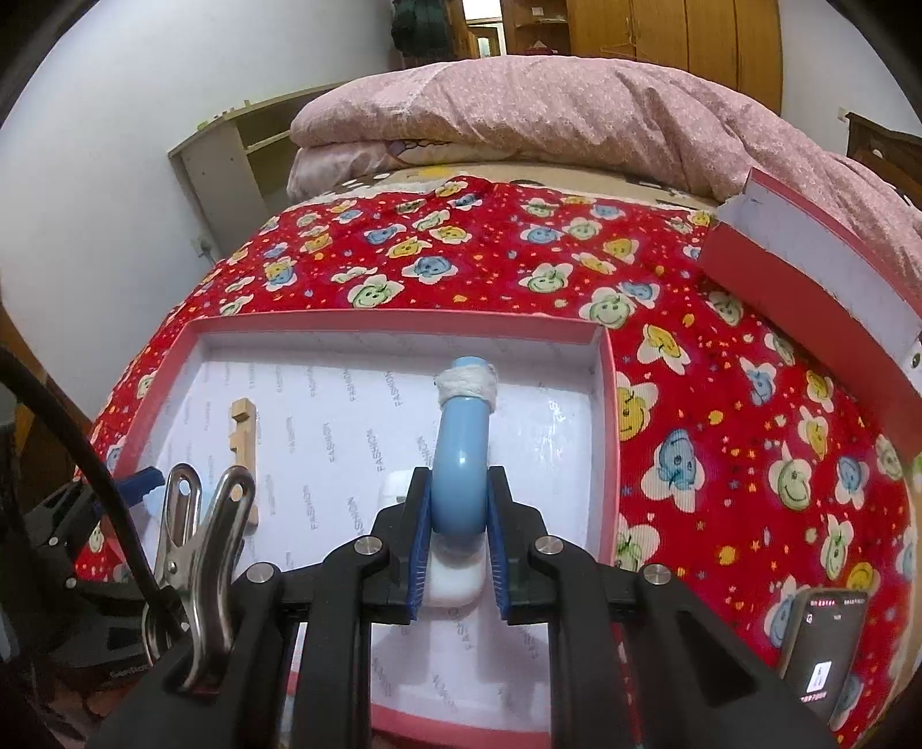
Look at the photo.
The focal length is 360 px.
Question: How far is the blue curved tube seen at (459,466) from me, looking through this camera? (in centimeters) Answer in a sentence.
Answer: Along the camera's viewing axis, the blue curved tube seen at (459,466) is 11.0 centimeters out.

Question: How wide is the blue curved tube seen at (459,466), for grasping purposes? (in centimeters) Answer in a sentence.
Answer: The breadth of the blue curved tube seen at (459,466) is about 1.7 centimeters.

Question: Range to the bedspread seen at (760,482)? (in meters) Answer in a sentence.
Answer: The bedspread seen at (760,482) has a depth from the camera of 0.125 meters.

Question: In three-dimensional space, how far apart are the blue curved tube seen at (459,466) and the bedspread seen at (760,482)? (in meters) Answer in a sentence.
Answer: The bedspread seen at (760,482) lies at a distance from the blue curved tube seen at (459,466) of about 0.151 meters.

